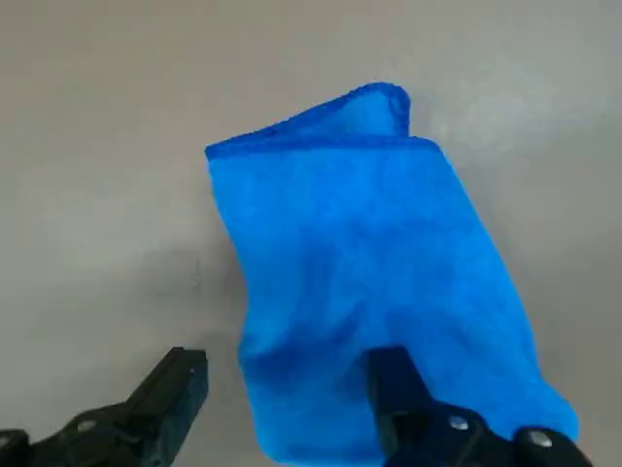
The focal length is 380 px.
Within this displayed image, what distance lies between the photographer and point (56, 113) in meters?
0.20

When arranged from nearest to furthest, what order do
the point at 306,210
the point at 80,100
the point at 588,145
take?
the point at 306,210, the point at 588,145, the point at 80,100

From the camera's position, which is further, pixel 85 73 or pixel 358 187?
pixel 85 73

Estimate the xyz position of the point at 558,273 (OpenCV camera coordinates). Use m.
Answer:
(0.119, 0.018, 0.182)

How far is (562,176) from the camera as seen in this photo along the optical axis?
178mm

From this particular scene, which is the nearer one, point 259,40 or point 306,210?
point 306,210

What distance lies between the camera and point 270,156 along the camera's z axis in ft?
0.47

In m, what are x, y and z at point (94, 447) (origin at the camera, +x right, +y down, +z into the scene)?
(-0.048, 0.046, 0.082)

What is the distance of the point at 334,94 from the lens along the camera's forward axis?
0.18 metres

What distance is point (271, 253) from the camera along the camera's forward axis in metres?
0.15

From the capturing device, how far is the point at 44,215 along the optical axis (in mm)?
204

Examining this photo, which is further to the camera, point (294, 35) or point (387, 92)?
point (294, 35)

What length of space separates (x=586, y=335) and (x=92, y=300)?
0.26m

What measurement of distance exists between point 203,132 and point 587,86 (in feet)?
0.61

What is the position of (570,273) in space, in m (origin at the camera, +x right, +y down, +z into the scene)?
(0.124, 0.018, 0.181)

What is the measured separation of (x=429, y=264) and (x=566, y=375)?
102 millimetres

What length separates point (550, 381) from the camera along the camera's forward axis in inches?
7.33

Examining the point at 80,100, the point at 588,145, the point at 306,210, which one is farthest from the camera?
the point at 80,100

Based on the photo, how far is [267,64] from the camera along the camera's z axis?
0.19 meters

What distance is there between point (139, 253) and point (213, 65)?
0.10m

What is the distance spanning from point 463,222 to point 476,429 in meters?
0.09

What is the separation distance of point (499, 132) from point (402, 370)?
4.87 inches

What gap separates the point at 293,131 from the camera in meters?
0.16
